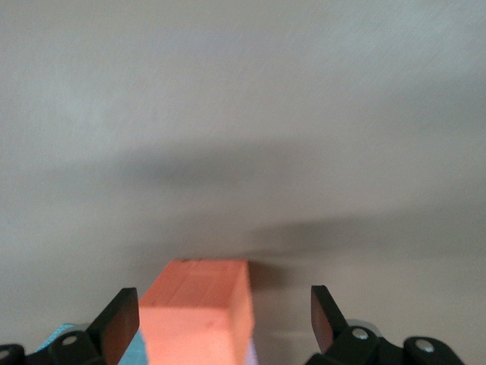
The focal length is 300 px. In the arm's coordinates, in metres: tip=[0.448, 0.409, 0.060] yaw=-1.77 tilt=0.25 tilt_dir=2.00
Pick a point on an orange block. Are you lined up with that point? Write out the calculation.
Orange block: pixel (196, 309)
Going straight down, the gripper lands at: (246, 241)
Error right in the image ~ -0.017 m
Error up in the image ~ -0.015 m
Image right, in the arm's axes = (cos(yaw), sin(yaw)) = (cos(-1.77), sin(-1.77)) = (-0.198, -0.980)
Image up, in the arm's axes = (-sin(yaw), cos(yaw)) = (0.980, -0.198)
Move = error right * image right + error up * image up = -0.017 * (-0.198, -0.980) + (-0.015) * (0.980, -0.198) = (-0.011, 0.020) m
Target = tip + move = (0.448, 0.409) + (-0.011, 0.020) = (0.437, 0.429) m
Distance to move = sqrt((-0.011)**2 + 0.020**2) = 0.023 m
Lined up (within 0.02 m)? 0.023 >= 0.02, so no
